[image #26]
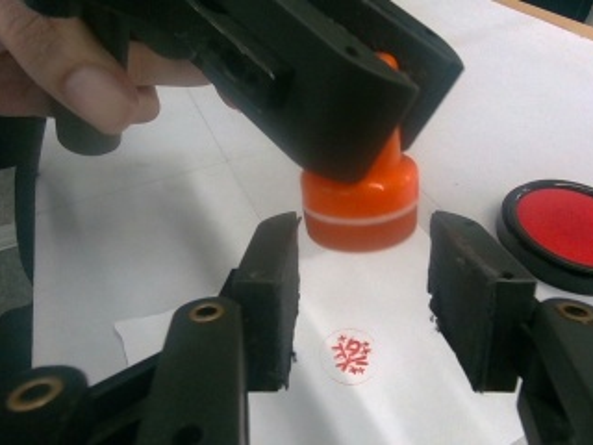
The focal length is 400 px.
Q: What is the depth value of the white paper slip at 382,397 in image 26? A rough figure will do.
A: approximately 15 cm
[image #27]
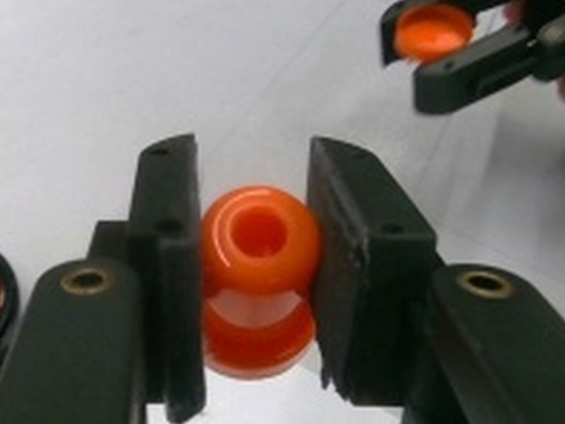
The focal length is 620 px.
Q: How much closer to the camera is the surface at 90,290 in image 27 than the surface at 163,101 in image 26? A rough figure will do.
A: 24 cm
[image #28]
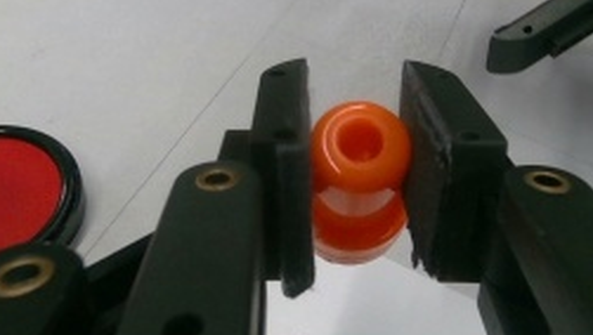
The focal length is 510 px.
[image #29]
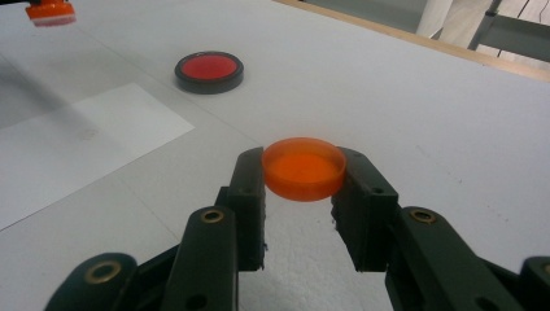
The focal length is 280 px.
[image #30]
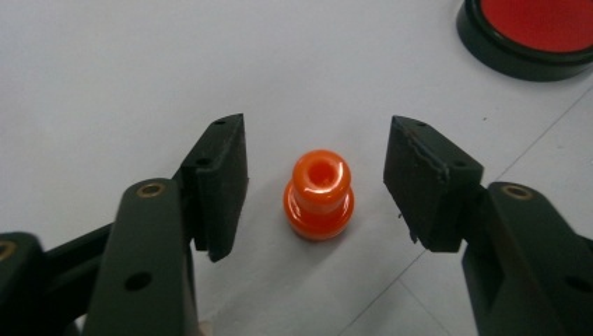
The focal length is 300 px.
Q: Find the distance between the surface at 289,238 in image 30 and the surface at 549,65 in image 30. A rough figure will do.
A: approximately 14 cm
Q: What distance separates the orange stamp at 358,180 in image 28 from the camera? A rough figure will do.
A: approximately 10 cm
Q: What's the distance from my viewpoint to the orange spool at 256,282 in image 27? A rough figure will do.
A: approximately 10 cm
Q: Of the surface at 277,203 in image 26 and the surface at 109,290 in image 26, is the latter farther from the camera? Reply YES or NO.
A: NO
